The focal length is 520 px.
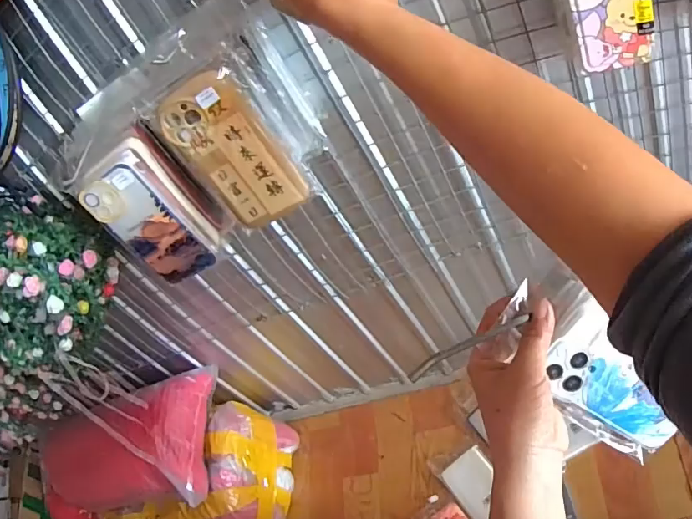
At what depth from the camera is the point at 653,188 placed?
0.633 feet

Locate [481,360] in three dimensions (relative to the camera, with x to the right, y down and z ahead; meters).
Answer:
(0.093, 0.070, 0.341)

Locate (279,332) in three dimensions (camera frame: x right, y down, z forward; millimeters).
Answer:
(-122, 127, 920)

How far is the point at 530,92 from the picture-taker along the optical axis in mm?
233

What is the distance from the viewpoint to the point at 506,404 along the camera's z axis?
1.017 feet

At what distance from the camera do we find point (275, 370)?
1018 millimetres

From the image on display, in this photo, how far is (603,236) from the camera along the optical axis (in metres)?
0.211

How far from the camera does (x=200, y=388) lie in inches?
37.81

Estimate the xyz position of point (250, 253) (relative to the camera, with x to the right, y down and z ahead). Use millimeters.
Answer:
(-145, -11, 769)

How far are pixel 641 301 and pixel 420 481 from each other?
31.84 inches

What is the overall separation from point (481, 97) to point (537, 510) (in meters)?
0.257

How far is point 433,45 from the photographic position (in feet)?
0.879

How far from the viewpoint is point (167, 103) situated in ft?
1.448

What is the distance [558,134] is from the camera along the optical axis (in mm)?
218
